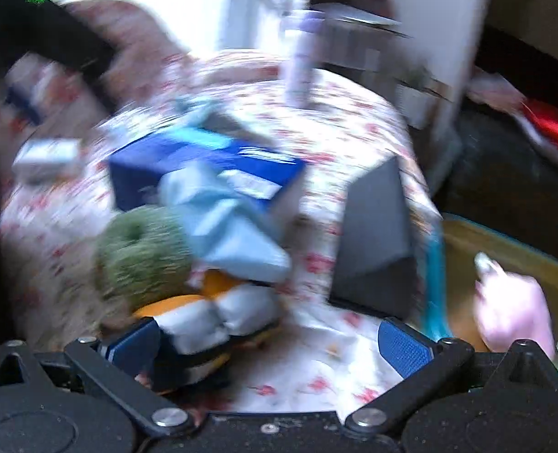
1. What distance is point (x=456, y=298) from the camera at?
About 27.3 cm.
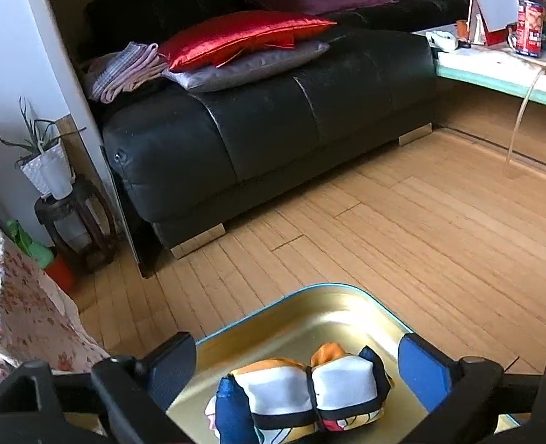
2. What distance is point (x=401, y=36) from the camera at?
About 106.9 cm.
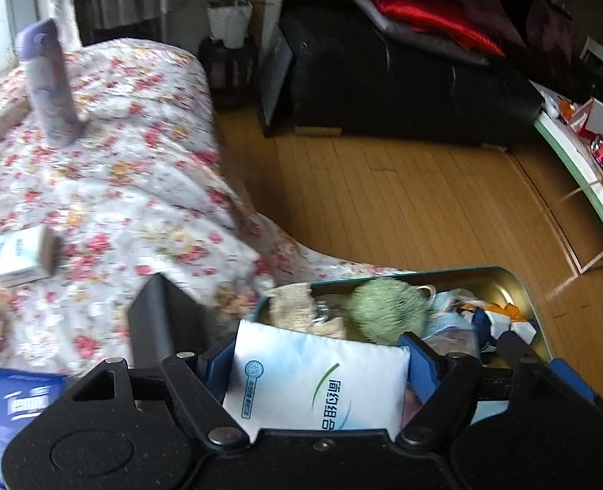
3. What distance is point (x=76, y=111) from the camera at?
About 34.3 cm.
